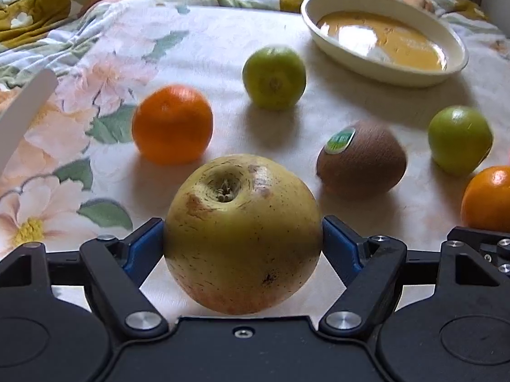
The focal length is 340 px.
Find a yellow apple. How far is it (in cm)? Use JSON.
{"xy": [242, 241], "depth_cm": 11.4}
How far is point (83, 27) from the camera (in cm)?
74.3
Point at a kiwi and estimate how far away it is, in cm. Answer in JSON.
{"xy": [362, 161], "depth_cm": 19.6}
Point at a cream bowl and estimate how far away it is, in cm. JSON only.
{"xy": [322, 3], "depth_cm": 38.0}
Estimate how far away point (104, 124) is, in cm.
26.2
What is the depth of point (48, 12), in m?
0.788
